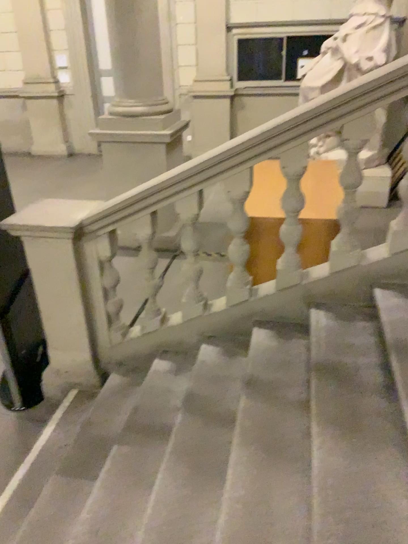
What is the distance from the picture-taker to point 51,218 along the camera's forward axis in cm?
248

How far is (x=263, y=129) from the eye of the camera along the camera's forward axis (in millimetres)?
2096

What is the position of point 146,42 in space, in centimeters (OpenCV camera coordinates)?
(-56, -221, 449)

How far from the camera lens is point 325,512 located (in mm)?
1359

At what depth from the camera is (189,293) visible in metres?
2.70

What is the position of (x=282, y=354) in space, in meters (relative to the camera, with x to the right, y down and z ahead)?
(0.40, 0.45, 2.27)

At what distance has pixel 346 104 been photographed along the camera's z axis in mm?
1970

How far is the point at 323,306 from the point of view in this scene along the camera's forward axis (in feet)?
7.86

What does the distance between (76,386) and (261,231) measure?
5.15ft

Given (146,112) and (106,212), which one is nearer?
(106,212)

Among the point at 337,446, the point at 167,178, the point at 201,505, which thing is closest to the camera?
the point at 337,446

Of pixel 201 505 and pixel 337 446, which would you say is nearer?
pixel 337 446

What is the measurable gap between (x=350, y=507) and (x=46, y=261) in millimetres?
1999

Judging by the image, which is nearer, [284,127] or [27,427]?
[284,127]

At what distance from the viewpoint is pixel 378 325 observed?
2178mm

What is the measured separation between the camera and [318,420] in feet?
5.46

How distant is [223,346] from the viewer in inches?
103

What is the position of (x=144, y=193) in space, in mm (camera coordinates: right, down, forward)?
(-305, -378, 2355)

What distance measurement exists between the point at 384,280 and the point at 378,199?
423 millimetres

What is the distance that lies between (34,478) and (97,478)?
0.50m

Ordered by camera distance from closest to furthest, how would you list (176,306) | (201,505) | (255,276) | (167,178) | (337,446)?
(337,446) < (201,505) < (167,178) < (255,276) < (176,306)

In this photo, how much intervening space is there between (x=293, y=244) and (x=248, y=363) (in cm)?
67

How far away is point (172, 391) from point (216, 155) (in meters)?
1.26
